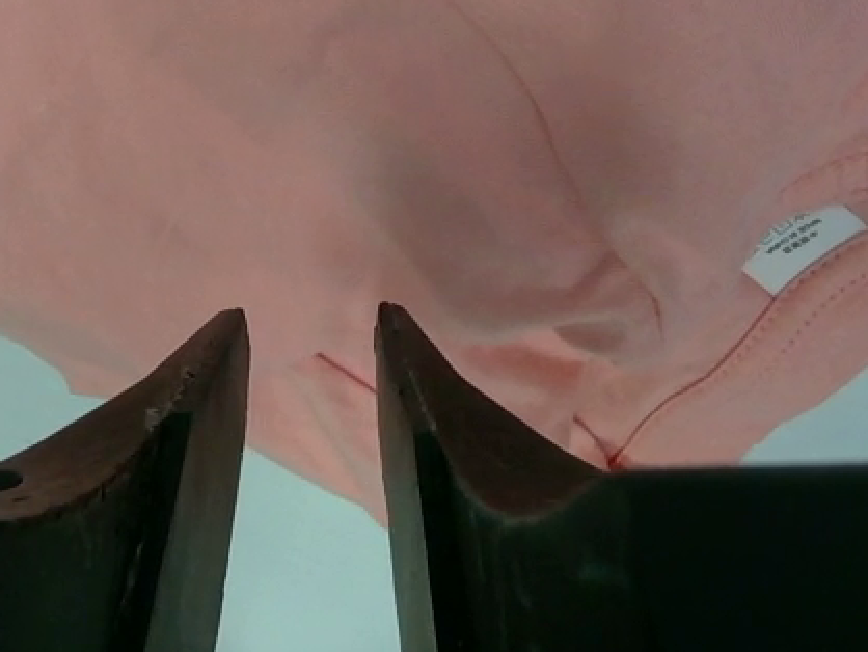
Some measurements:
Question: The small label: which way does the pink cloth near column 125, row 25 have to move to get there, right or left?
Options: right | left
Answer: right

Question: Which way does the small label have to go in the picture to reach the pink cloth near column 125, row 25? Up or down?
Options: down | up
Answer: up

